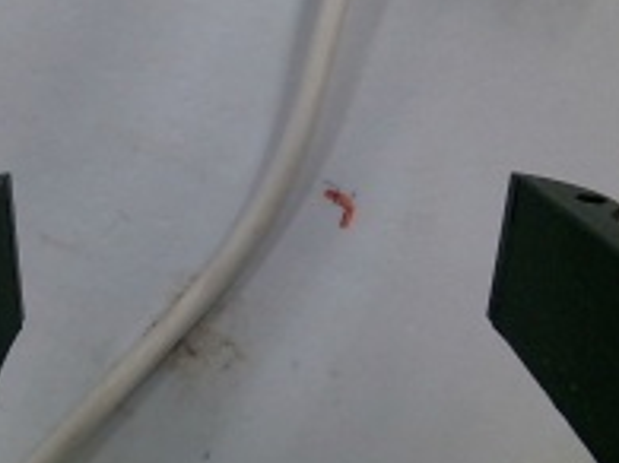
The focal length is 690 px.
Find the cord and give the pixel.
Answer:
[246,245]

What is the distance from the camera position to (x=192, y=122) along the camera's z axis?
18.3cm

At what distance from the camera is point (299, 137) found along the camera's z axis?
183mm

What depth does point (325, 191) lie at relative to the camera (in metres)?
0.190

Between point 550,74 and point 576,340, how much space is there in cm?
12.2

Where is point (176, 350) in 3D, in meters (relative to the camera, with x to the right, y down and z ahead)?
(-0.036, 0.032, 0.184)

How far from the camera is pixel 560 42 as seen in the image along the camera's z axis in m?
0.200

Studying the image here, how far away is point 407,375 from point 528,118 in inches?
3.05

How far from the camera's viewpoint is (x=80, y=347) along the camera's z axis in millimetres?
180

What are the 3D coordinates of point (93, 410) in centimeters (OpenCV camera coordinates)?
(-5.7, 4.8, 17.8)

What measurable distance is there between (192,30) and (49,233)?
6.7cm

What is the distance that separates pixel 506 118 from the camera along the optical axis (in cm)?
19.8

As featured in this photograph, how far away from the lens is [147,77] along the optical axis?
0.181m

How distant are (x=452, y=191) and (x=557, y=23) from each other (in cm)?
5.5

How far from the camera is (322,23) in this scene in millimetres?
181
